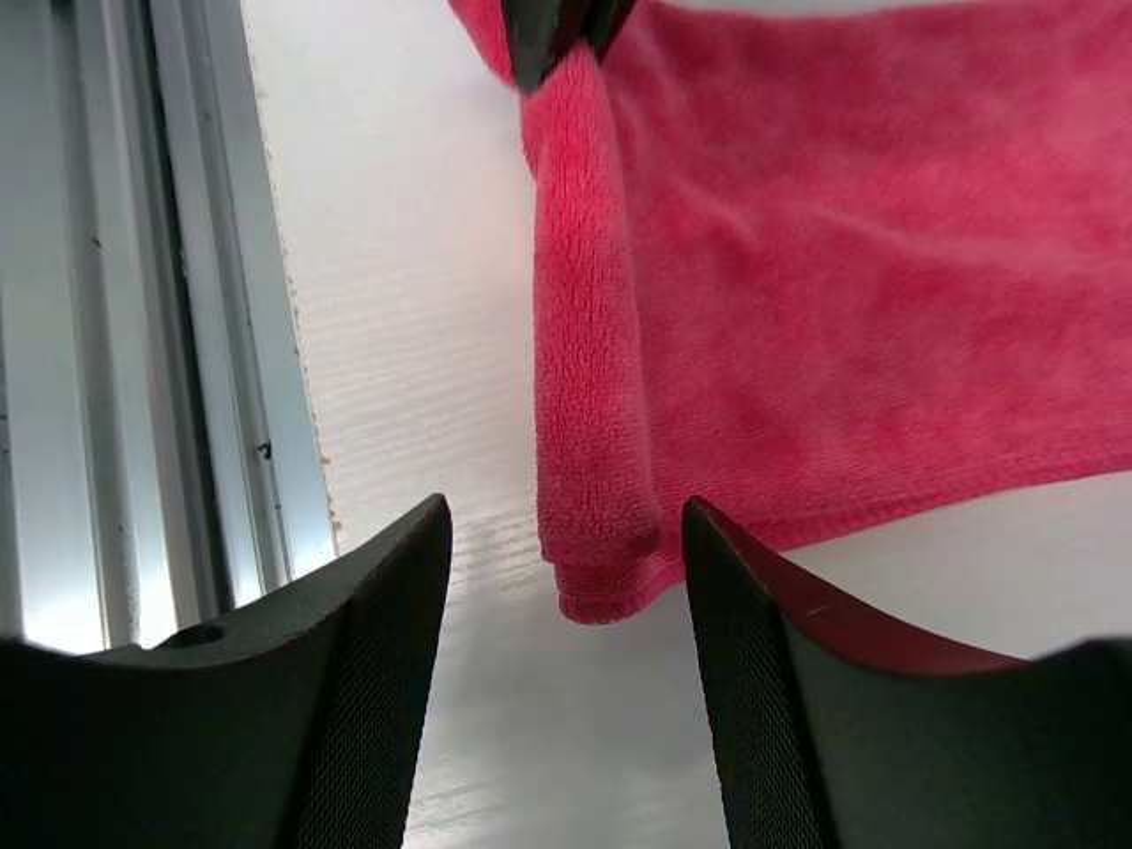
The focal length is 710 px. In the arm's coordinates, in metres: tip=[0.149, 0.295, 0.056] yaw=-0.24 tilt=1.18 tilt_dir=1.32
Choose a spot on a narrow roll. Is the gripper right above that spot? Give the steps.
Narrow roll: at (575, 354)
Going straight down, the gripper lands at: (561, 500)
Gap right in the image ≈ 0.003 m
Gap up in the image ≈ 0.027 m
Image right, in the arm's axes = (cos(yaw), sin(yaw)) = (cos(-0.24), sin(-0.24)) = (0.971, -0.238)
Image up, in the arm's axes = (-sin(yaw), cos(yaw)) = (0.238, 0.971)
Move = gap right × image right + gap up × image up = 0.003 × (0.971, -0.238) + 0.027 × (0.238, 0.971) = (0.009, 0.026) m
Target = tip + move = (0.149, 0.295) + (0.009, 0.026) = (0.158, 0.321) m
Length of the move = √(0.009² + 0.026²) = 0.028 m
Lined up (within 0.02 m)? 0.028 ≥ 0.02, so no
